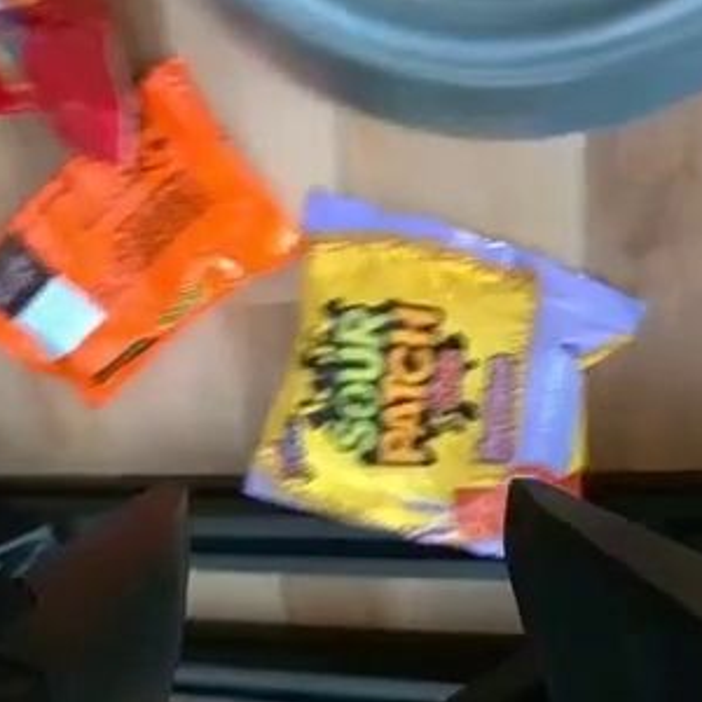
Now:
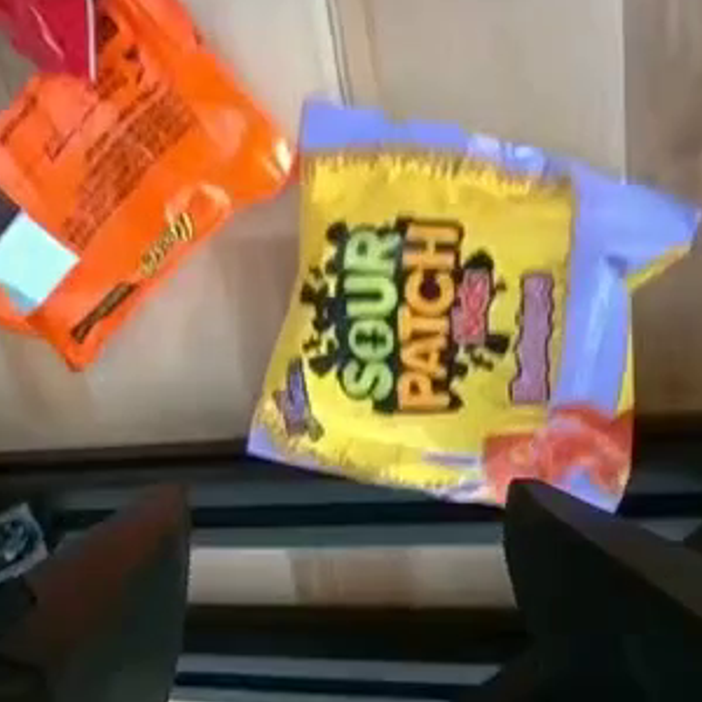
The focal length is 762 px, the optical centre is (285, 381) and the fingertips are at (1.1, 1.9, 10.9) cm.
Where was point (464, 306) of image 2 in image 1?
[439, 378]
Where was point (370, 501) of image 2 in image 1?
[354, 538]
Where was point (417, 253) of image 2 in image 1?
[402, 332]
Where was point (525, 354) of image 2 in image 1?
[491, 421]
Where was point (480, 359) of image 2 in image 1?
[453, 423]
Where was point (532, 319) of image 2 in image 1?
[497, 392]
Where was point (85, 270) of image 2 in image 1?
[110, 324]
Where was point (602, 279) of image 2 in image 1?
[557, 362]
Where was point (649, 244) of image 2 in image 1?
[598, 333]
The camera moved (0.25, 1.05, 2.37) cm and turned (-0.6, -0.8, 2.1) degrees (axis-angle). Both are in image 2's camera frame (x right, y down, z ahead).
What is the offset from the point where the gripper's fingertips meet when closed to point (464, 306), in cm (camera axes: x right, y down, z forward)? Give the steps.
In image 1: (439, 378)
Lens distortion: small
Corrected for the turn = (439, 378) rotated by (0.6, 0.8, -2.1) degrees = (450, 364)
Disparity in y = 364 - 306 = 58 px
Pixels from centre = 364 - 381 = -17 px
Depth = (focal length * move down - pixels from centre * move ahead) / disparity = (762 * 1.05 - (-17) * 2.37) / 58 = (800.1 - (-40.29)) / 58 = 840.39 / 58 = 14.5 cm
Right of the camera = (x - centre x) * depth / focal length = (464 - 285) * 14.5 / 762 = 3.4 cm
Down from the camera = (y - centre y) * depth / focal length = (306 - 381) * 14.5 / 762 = -1.4 cm
From the fingertips = (right, down, depth) - fingertips = (3.4, -1.4, 14.5) - (1.1, 1.9, 10.9) = (2.3, -3.3, 3.6) cm
Would closing now pinch that exact spot? no
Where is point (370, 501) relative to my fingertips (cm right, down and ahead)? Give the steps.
In image 1: (354, 538)
Lens distortion: small
Corrected for the turn = (354, 538) rotated by (0.6, 0.8, -2.1) degrees = (370, 527)
Disparity in y = 527 - 501 = 26 px
Pixels from centre = 527 - 381 = 146 px
Depth = (focal length * move down - pixels from centre * move ahead) / disparity = (762 * 1.05 - 146 * 2.37) / 26 = (800.1 - 346.02) / 26 = 454.08 / 26 = 17.5 cm
Right of the camera = (x - centre x) * depth / focal length = (370 - 285) * 17.5 / 762 = 2.0 cm
Down from the camera = (y - centre y) * depth / focal length = (501 - 381) * 17.5 / 762 = 2.8 cm
From the fingertips = (right, down, depth) - fingertips = (2.0, 2.8, 17.5) - (1.1, 1.9, 10.9) = (0.9, 0.9, 6.6) cm
Would closing now pinch that exact spot? no
